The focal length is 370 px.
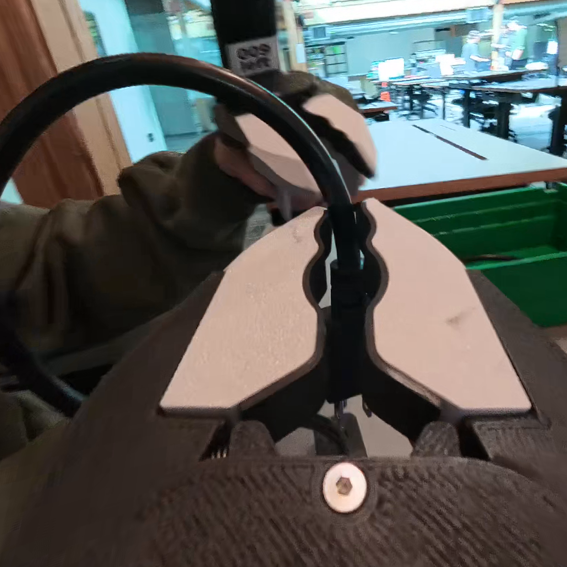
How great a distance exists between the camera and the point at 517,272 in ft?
1.142

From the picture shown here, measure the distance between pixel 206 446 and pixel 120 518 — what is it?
13 millimetres

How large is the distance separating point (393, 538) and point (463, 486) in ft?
0.038

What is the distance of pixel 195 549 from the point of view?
5.2 cm

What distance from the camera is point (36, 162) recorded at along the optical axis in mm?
812

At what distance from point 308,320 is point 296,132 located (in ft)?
0.205

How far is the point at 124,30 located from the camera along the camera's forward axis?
467.2 centimetres

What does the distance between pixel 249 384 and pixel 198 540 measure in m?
0.024

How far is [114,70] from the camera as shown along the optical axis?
10.0 centimetres

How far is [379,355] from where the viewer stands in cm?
7.3

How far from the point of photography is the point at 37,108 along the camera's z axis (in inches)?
4.19

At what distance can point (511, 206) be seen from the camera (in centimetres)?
51.9

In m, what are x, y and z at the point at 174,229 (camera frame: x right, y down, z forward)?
(-0.097, -0.054, 0.360)

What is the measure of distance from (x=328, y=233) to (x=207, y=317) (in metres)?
0.050

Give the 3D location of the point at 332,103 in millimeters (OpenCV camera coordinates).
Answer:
(35, -124, 235)

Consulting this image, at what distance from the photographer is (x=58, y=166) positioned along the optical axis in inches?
32.08

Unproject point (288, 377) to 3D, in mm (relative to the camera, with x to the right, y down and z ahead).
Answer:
(2, 17, 73)
